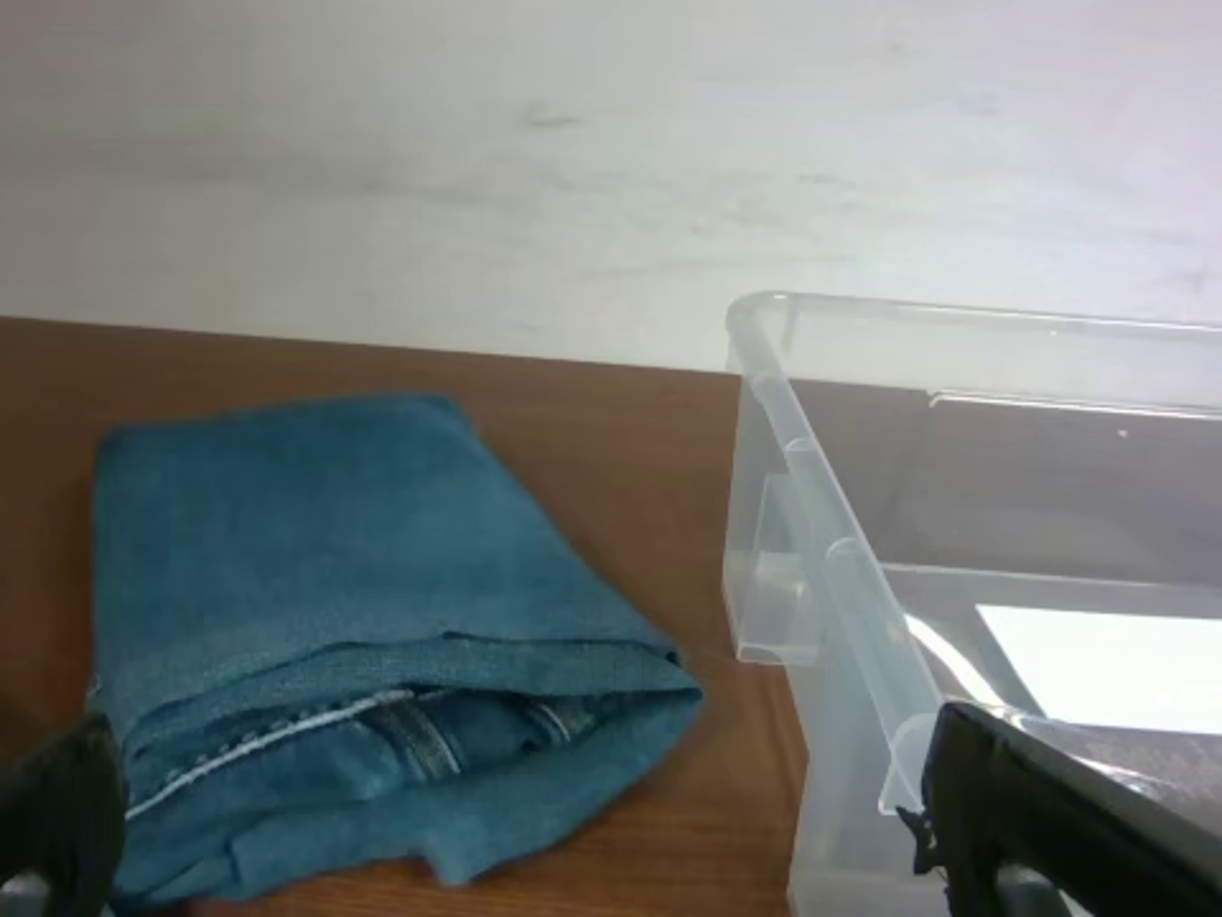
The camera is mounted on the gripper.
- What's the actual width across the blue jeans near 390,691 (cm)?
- roughly 18.5 cm
